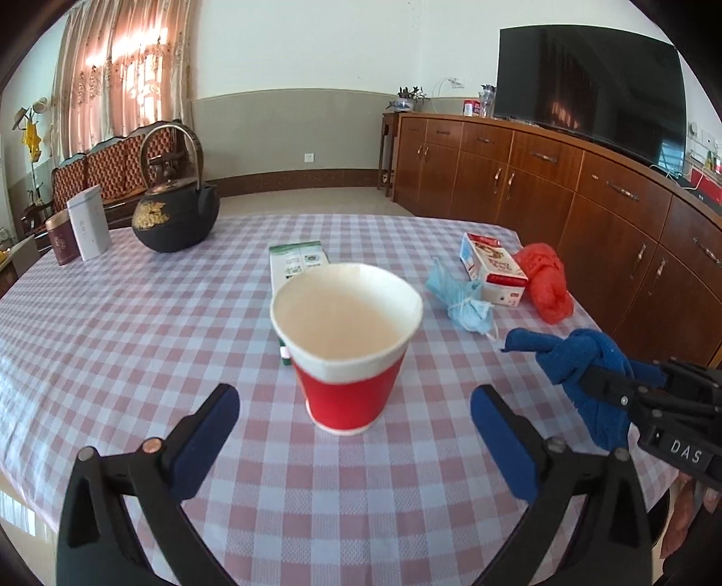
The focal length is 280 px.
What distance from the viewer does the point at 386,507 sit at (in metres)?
0.117

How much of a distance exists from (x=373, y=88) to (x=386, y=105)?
21.2 cm

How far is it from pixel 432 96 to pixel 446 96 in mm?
199

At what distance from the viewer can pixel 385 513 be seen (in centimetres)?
11.4

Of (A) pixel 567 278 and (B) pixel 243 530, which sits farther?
(A) pixel 567 278

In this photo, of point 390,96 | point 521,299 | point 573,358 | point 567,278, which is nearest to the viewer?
point 573,358

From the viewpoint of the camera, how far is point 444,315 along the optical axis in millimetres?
249

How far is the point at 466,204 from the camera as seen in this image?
1.334 meters

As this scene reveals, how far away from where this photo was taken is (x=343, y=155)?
230.4 centimetres

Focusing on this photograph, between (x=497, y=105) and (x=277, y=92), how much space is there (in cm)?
175.2

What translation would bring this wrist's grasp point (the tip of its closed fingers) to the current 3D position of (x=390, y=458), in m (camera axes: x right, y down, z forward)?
(0.022, 0.052, 0.011)

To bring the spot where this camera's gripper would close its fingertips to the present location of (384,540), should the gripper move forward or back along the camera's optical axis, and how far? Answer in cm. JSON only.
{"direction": "back", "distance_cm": 2.9}

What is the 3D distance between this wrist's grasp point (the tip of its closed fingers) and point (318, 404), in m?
0.024

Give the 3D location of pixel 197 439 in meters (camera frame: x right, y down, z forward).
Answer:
(-0.047, 0.040, 0.067)

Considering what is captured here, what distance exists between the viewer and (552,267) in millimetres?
240

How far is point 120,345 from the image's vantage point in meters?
0.192

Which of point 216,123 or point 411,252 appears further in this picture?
point 216,123

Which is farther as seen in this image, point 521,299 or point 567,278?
point 567,278

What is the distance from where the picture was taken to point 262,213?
1.810m

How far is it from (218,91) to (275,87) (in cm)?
50.9

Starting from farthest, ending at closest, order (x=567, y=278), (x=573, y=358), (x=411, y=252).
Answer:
1. (x=567, y=278)
2. (x=411, y=252)
3. (x=573, y=358)

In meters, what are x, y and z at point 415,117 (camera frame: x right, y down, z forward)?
(0.436, -1.331, 1.568)

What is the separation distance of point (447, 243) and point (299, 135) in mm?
2302

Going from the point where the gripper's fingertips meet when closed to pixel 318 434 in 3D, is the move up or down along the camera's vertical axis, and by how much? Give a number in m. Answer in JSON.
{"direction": "down", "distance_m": 0.042}

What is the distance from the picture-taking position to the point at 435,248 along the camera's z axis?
0.369m

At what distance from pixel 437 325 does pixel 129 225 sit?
2.117 meters

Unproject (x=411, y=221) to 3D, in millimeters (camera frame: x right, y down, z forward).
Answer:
(102, -150, 457)
